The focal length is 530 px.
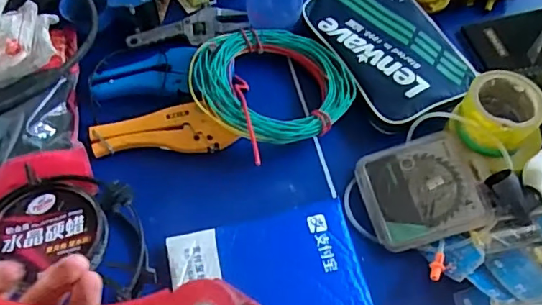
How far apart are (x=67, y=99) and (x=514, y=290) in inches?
25.37

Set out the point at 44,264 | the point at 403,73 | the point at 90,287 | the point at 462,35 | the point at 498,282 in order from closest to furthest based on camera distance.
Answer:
the point at 90,287, the point at 44,264, the point at 498,282, the point at 403,73, the point at 462,35

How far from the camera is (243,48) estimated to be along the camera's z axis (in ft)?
2.71

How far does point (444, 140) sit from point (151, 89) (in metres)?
0.43

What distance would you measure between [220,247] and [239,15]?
425 mm

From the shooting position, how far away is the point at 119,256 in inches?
25.84

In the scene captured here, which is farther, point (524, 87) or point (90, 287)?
point (524, 87)

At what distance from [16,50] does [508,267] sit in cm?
70.9

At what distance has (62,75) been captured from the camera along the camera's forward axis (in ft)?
2.53

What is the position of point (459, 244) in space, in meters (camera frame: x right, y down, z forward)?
(0.238, 0.117, 0.671)

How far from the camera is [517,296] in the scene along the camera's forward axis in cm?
62.1

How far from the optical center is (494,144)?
2.249 ft

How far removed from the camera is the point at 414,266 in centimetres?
66.3

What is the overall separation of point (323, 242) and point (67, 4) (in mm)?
569

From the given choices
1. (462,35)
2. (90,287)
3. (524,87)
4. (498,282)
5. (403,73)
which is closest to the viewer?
(90,287)

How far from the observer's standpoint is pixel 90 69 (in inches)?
31.80

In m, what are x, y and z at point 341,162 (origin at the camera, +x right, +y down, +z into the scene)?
(0.100, 0.015, 0.755)

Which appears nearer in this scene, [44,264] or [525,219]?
[44,264]

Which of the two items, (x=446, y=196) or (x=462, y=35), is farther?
(x=462, y=35)

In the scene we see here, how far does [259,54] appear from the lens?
0.85 m

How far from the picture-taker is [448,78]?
79.1cm

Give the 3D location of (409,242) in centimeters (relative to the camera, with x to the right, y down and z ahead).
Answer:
(17.7, 11.5, 67.9)

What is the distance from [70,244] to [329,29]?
0.52m
